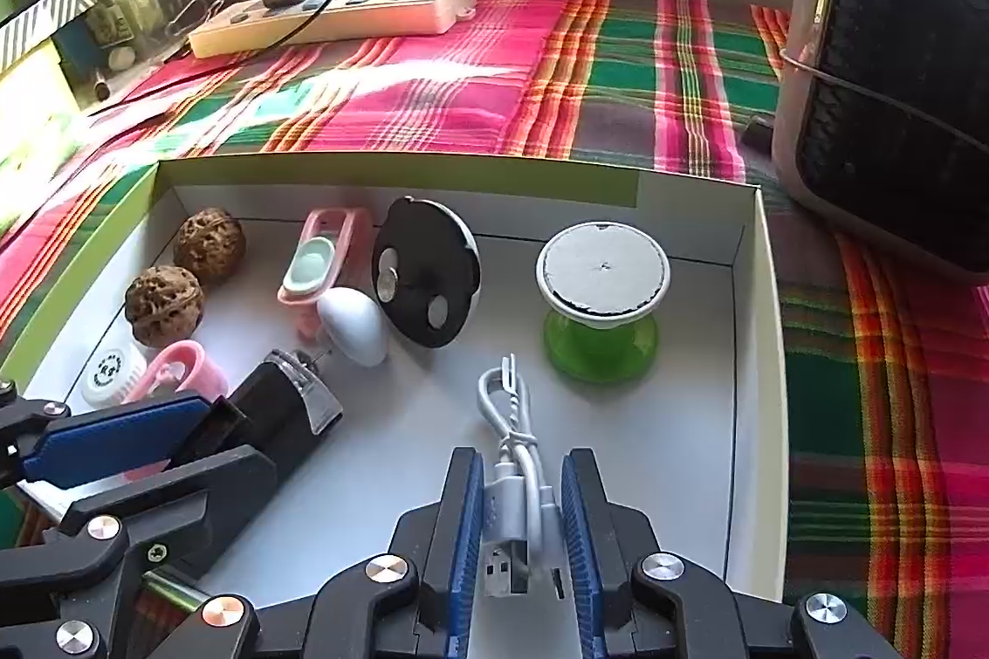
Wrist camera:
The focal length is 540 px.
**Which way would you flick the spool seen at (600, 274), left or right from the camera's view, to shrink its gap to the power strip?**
left

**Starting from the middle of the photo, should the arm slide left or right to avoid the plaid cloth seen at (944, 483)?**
left

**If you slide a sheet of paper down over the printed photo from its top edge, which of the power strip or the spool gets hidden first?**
the power strip

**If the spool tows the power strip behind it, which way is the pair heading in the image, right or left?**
right

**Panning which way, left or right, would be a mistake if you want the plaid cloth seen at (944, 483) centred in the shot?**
left

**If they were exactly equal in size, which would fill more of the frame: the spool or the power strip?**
the spool

